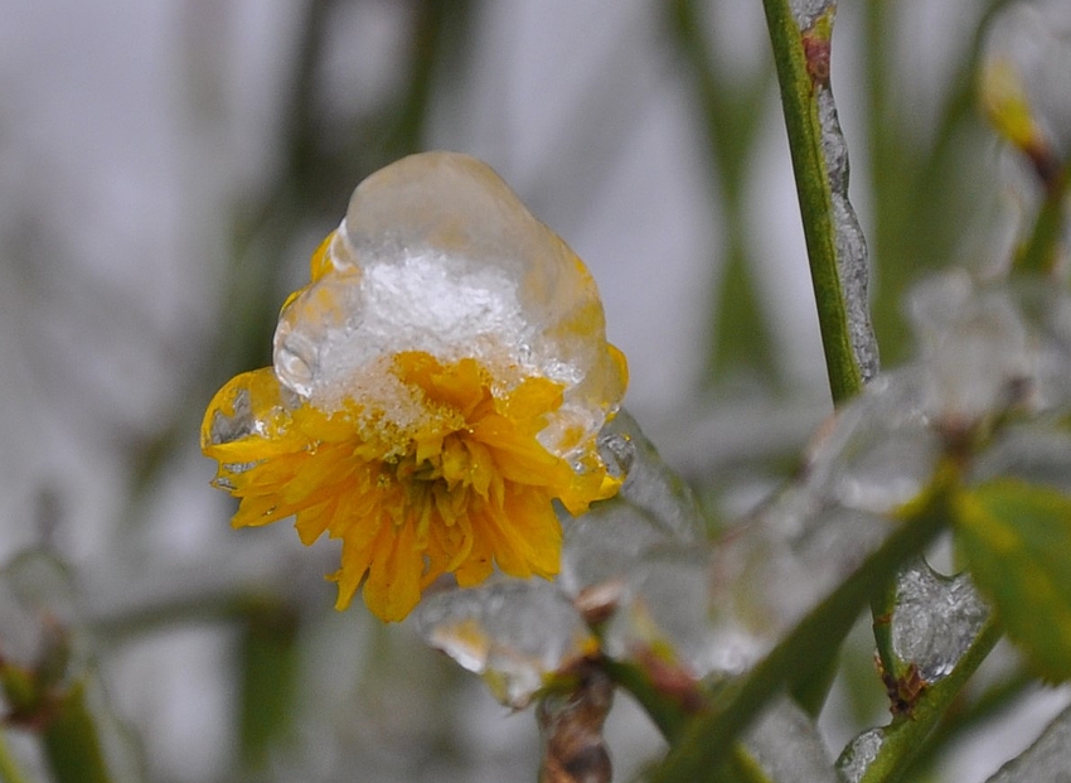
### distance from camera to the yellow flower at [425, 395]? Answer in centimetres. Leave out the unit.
18.1

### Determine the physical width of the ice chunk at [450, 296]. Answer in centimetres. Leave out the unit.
2.8

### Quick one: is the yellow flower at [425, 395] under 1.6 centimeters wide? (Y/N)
N

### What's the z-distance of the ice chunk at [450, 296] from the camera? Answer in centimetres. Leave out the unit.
17.6

